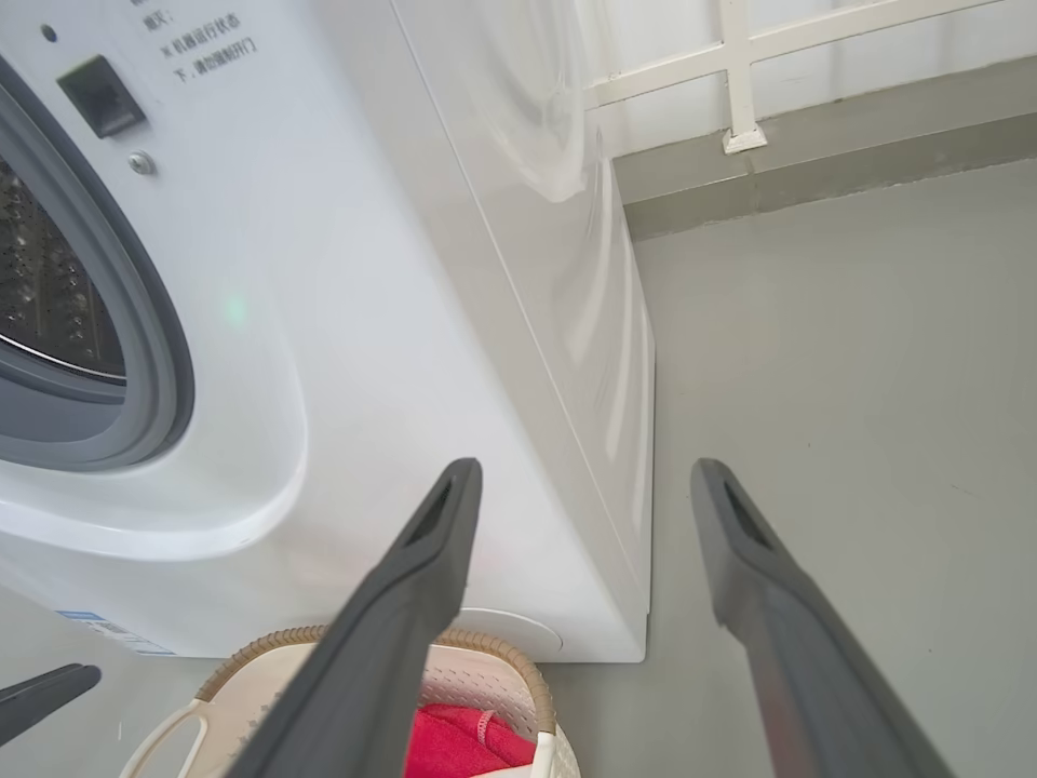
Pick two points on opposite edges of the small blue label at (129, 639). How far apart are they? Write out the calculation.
Actual size ≈ 11.9 cm
Edges: (69, 610), (163, 656)
Size in pixels = √((163 - 69)² + (656 - 610)²) = 105 px
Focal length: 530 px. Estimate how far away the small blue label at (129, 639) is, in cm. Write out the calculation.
Depth = focal length × actual size / size in pixels = 530 × 11.9 / 105 = 60.1 cm
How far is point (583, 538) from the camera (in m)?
0.325
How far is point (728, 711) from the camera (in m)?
0.431
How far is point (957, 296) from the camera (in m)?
0.689
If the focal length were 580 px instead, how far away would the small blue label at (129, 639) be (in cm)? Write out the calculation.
Depth = focal length × actual size / size in pixels = 580 × 11.9 / 105 = 65.7 cm
